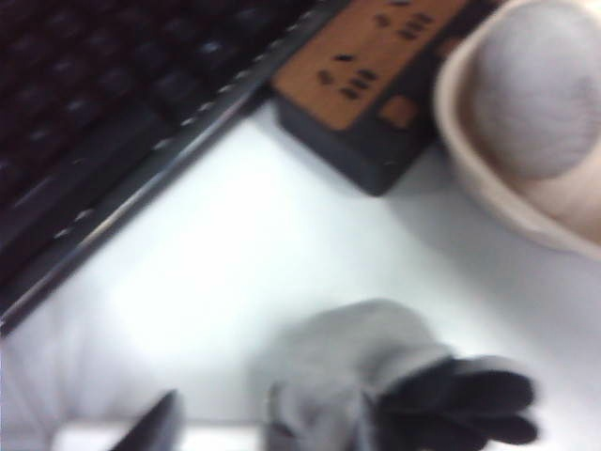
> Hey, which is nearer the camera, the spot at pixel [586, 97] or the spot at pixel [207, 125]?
The spot at pixel [586, 97].
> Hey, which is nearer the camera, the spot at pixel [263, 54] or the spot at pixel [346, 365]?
The spot at pixel [346, 365].
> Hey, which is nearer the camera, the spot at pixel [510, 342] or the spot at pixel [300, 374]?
The spot at pixel [300, 374].
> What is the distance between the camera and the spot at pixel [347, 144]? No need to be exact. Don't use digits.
One hundred eighty-four millimetres.
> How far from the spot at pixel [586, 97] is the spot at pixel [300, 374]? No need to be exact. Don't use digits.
One hundred forty-three millimetres.
